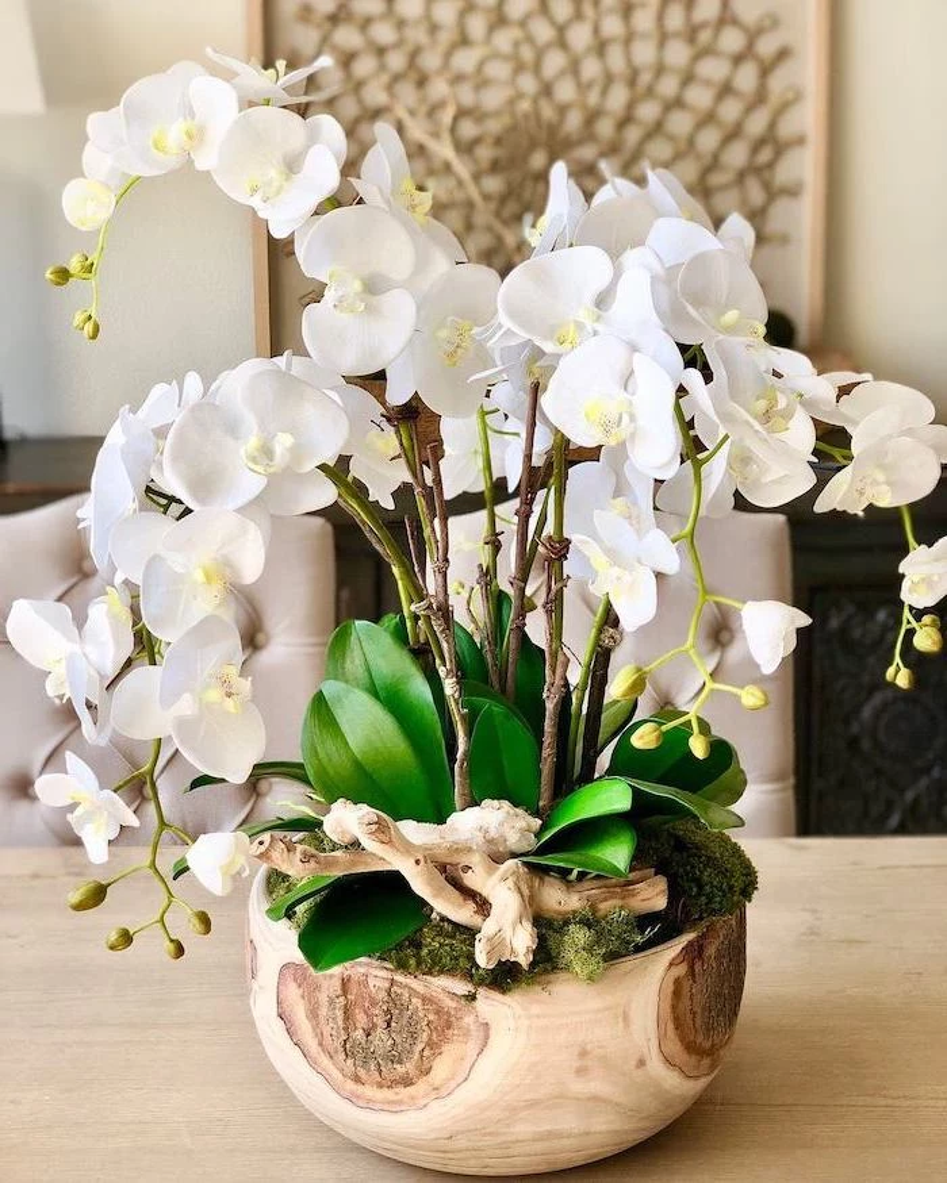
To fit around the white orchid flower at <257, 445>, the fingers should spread 9.9 cm.
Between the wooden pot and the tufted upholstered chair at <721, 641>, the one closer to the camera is the wooden pot.
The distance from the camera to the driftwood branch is 115.9 cm.
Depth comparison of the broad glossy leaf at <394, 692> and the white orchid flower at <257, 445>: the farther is the broad glossy leaf.
